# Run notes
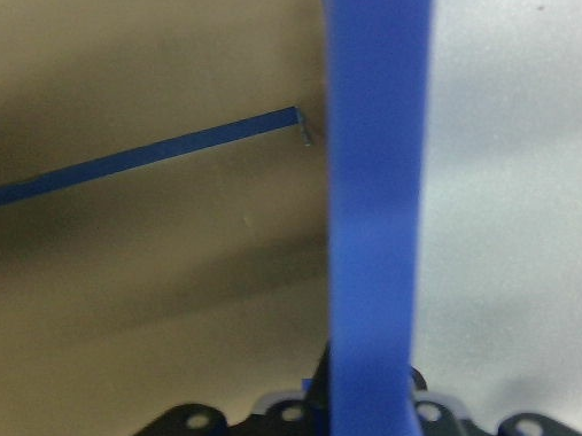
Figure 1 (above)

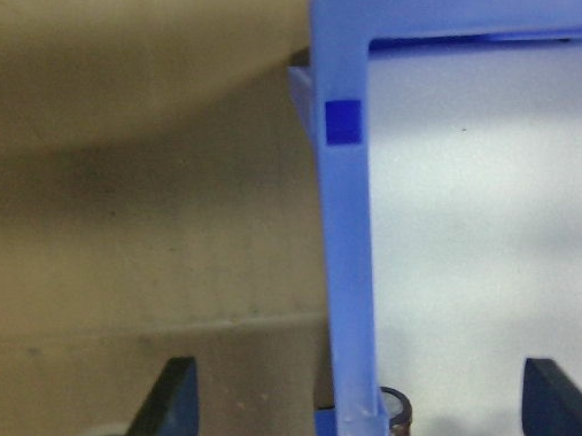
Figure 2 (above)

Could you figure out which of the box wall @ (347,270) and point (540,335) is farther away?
point (540,335)
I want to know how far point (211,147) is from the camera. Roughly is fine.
250mm
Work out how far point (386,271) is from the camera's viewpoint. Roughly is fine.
267mm
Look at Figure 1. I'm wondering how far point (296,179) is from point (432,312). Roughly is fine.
127mm
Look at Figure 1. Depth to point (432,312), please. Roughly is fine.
341mm
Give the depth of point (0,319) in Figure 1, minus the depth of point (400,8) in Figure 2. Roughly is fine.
195mm
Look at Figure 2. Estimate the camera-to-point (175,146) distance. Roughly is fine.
249mm
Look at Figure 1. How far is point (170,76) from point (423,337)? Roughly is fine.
224mm
